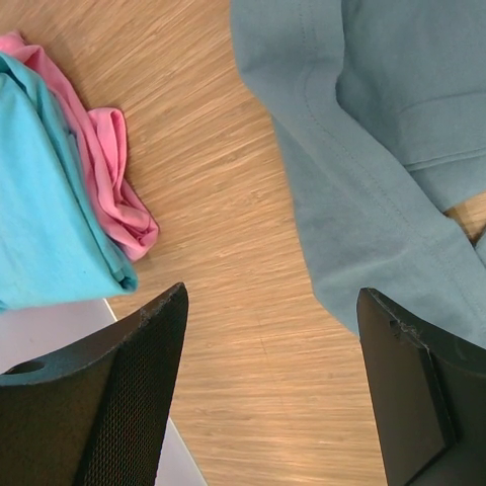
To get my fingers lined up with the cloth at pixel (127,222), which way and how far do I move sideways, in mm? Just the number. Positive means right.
-130
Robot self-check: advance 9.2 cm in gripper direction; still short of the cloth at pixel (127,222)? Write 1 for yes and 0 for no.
1
